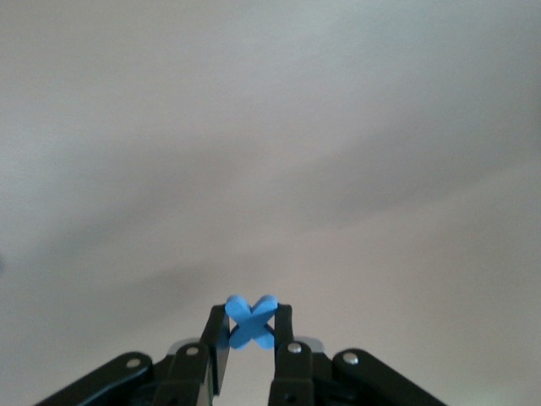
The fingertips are 10 centimetres off the table.
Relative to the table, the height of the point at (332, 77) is 0 centimetres.
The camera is 24 centimetres above the table.
